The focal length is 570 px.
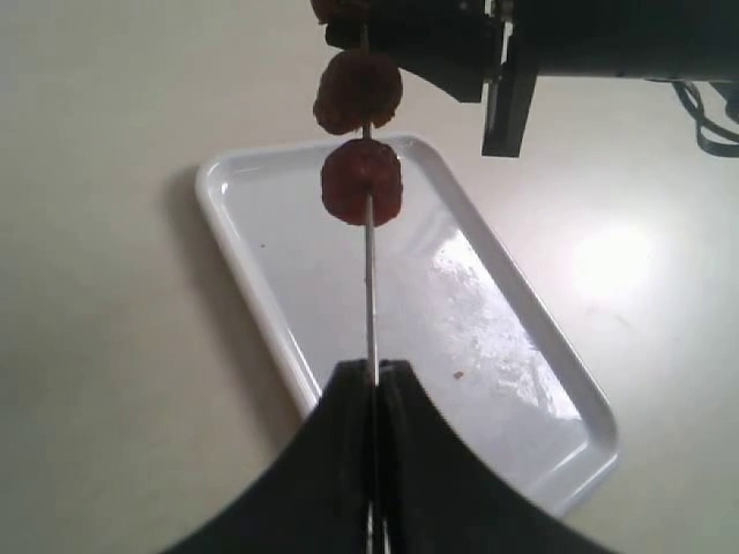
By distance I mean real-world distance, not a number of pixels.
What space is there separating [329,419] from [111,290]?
0.21 meters

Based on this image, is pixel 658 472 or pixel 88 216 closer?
pixel 88 216

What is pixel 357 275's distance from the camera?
334 mm

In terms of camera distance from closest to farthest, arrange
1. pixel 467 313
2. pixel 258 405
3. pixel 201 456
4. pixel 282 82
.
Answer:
pixel 201 456
pixel 258 405
pixel 467 313
pixel 282 82

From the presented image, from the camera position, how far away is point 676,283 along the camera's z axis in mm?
487

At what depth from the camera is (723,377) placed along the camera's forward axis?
0.45 meters

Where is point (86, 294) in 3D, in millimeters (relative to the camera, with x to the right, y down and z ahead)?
(-128, 20, 260)

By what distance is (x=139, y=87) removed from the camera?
1.114 ft

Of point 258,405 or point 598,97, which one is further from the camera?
point 598,97

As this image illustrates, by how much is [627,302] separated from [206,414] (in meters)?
0.33

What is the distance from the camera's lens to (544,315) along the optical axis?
0.38m

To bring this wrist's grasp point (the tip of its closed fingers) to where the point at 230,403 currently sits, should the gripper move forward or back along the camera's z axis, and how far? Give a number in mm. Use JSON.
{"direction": "forward", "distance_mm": 143}

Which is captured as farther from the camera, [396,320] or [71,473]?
[396,320]

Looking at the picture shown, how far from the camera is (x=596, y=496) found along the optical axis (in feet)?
1.07

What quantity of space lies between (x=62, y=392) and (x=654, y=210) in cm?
50.5

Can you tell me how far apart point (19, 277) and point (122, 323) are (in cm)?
4.7

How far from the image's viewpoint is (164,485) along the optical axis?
23.3cm

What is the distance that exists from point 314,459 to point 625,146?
587 mm

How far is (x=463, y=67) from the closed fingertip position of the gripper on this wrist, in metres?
0.15

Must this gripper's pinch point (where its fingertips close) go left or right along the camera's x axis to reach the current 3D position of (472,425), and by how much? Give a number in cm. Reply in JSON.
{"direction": "right", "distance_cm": 5.6}

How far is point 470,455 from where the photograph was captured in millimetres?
81

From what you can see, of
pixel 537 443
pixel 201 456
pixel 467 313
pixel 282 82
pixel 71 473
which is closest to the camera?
pixel 71 473

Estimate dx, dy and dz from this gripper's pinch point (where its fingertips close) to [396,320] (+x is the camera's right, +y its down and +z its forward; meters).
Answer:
(0.015, 0.008, 0.209)

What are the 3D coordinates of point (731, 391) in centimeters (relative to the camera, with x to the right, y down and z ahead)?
(27.9, 10.8, 44.0)

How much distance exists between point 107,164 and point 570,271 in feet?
1.06

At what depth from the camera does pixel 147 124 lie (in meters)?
0.33

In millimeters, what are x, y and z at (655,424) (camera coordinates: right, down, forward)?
(192, 115, 383)
